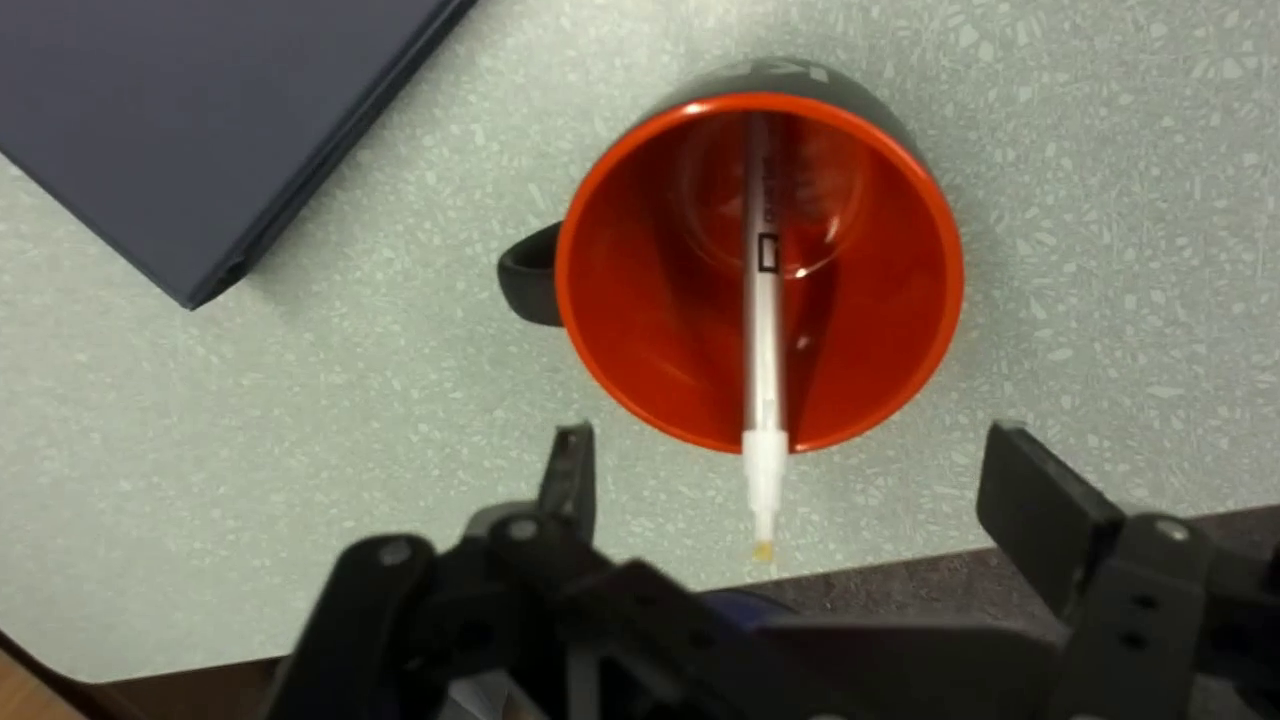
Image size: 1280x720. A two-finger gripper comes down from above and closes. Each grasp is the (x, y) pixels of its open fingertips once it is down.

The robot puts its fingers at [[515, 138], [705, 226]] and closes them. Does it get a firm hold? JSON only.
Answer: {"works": true}

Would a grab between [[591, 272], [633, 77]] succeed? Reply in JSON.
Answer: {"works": false, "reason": "finger_hits_object"}

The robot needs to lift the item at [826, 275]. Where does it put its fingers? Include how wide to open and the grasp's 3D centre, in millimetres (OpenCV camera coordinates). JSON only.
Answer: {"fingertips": [[547, 269], [816, 457]], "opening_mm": 88, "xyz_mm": [11, 1, 194]}

